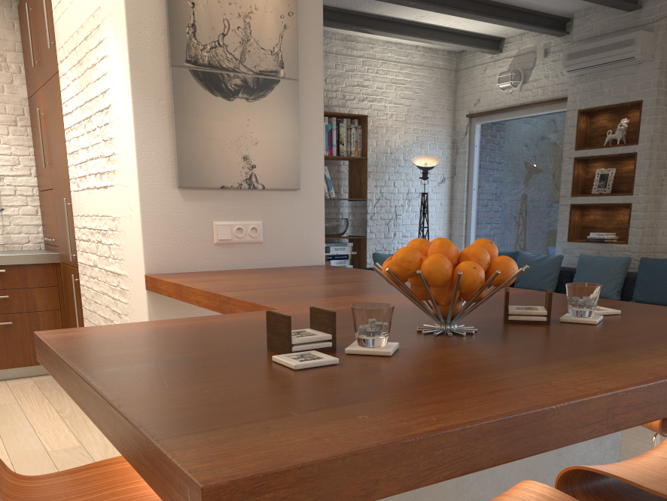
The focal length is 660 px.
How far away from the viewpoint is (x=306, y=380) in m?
1.12

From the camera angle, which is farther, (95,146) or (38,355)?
(95,146)

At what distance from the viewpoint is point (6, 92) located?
5301 millimetres

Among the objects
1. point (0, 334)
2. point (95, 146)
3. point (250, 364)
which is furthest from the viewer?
point (0, 334)

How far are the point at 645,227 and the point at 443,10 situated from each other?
264cm

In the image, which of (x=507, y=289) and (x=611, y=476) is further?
(x=507, y=289)

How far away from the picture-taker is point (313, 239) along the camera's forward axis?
362 centimetres

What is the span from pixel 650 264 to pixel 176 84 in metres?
4.28

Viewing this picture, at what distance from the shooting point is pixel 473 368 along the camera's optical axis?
1.19 meters

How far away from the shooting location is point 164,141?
317cm

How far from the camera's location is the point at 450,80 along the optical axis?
8414 millimetres

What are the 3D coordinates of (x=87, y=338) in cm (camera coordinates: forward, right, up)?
(151, -57, -20)

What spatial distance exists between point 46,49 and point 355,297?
335 cm

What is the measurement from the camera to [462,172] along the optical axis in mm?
8372

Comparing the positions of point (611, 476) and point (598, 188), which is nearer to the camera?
point (611, 476)

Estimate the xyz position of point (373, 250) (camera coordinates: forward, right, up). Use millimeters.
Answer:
(7935, 478, -8)

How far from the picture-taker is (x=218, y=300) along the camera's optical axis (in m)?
2.38

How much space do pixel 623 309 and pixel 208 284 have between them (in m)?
1.55

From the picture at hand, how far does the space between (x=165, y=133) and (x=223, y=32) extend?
544 mm

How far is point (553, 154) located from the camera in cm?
733

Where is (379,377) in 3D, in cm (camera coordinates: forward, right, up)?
(113, 8, -22)

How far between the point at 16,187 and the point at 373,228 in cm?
392

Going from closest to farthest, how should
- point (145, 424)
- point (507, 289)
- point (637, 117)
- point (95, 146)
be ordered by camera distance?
point (145, 424) < point (507, 289) < point (95, 146) < point (637, 117)
